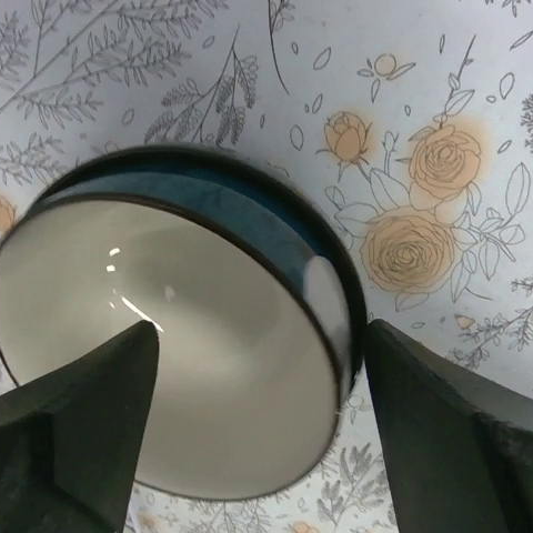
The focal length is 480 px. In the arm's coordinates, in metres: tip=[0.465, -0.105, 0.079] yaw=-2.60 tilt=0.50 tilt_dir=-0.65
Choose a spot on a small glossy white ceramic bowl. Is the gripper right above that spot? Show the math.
Small glossy white ceramic bowl: pixel (146, 243)
Spot straight below the gripper: (260, 330)
Error right in the picture: about -0.031 m
Error up in the picture: about 0.030 m
Picture right, in the arm's axes = (cos(yaw), sin(yaw)) = (cos(-2.60), sin(-2.60)) = (-0.857, -0.516)
Picture up, in the arm's axes = (-sin(yaw), cos(yaw)) = (0.516, -0.857)
Move = error right * picture right + error up * picture up = -0.031 * (-0.857, -0.516) + 0.030 * (0.516, -0.857) = (0.042, -0.010) m
Target = tip + move = (0.465, -0.105) + (0.042, -0.010) = (0.507, -0.115) m
Length of the move = sqrt(0.042^2 + (-0.010)^2) = 0.043 m
Lined up (within 0.02 m)? 0.043 >= 0.02, so no
